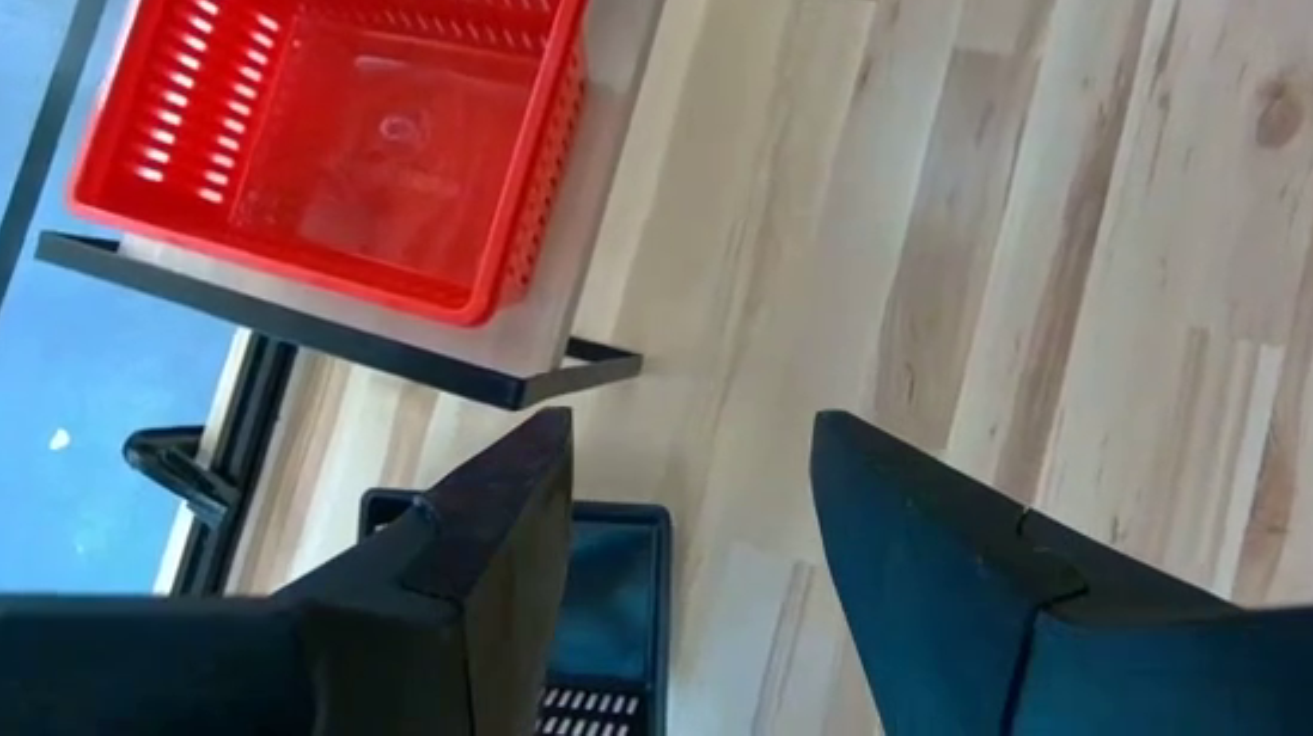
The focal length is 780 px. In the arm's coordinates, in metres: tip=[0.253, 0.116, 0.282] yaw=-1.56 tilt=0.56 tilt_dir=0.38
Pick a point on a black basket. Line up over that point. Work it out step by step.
Black basket: pixel (608, 675)
Going straight down, the gripper lands at: (787, 444)
Offset right in the image ≈ -0.094 m
Offset up in the image ≈ -0.118 m
Image right, in the arm's axes = (cos(yaw), sin(yaw)) = (cos(-1.56), sin(-1.56)) = (0.011, -1.000)
Image up, in the arm's axes = (-sin(yaw), cos(yaw)) = (1.000, 0.011)
Move = offset right · image right + offset up · image up = -0.094 · (0.011, -1.000) + (-0.118) · (1.000, 0.011) = (-0.119, 0.093) m
Goal = tip + move = (0.253, 0.116) + (-0.119, 0.093) = (0.134, 0.209) m
Length of the move = √((-0.119)² + 0.093²) = 0.151 m
Lined up before the move (within 0.02 m)? 0.151 ≥ 0.02, so no
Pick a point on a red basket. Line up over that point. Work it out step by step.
Red basket: pixel (336, 118)
Going straight down, the gripper lands at: (787, 444)
Offset right in the image ≈ -0.164 m
Offset up in the image ≈ 0.126 m
Image right, in the arm's axes = (cos(yaw), sin(yaw)) = (cos(-1.56), sin(-1.56)) = (0.011, -1.000)
Image up, in the arm's axes = (-sin(yaw), cos(yaw)) = (1.000, 0.011)
Move = offset right · image right + offset up · image up = -0.164 · (0.011, -1.000) + 0.126 · (1.000, 0.011) = (0.124, 0.165) m
Goal = tip + move = (0.253, 0.116) + (0.124, 0.165) = (0.377, 0.281) m
Length of the move = √(0.124² + 0.165²) = 0.206 m
Lined up before the move (within 0.02 m)? 0.206 ≥ 0.02, so no
